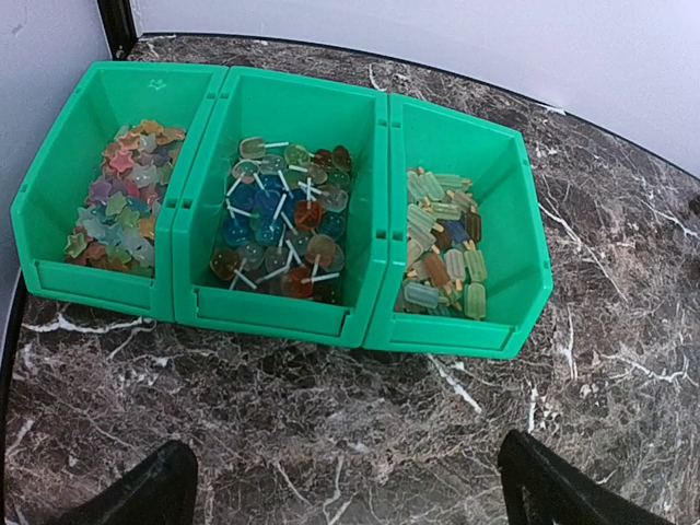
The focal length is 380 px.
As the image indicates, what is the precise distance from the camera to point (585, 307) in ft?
1.06

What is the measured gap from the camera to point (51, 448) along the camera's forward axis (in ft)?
0.63

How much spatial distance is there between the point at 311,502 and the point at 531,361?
0.698ft

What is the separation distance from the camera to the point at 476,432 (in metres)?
0.26

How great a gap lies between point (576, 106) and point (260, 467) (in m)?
0.61

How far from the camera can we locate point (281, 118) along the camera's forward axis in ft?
0.93

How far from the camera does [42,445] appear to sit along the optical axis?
19.0 cm

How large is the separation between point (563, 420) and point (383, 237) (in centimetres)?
24.0

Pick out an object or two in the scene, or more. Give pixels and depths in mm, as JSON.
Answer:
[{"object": "candies", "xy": [279, 224], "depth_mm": 275}, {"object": "green bin", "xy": [382, 219], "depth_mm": 219}]

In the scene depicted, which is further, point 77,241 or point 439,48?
point 439,48

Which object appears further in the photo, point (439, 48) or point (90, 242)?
point (439, 48)

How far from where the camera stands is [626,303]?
1.118 ft

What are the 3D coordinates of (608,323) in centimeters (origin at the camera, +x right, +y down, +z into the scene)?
(28.2, 6.2, 32.4)

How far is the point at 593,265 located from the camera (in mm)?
348

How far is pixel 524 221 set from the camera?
0.26 m

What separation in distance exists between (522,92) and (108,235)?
0.54 meters

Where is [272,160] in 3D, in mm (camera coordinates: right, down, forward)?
(-57, -86, 300)
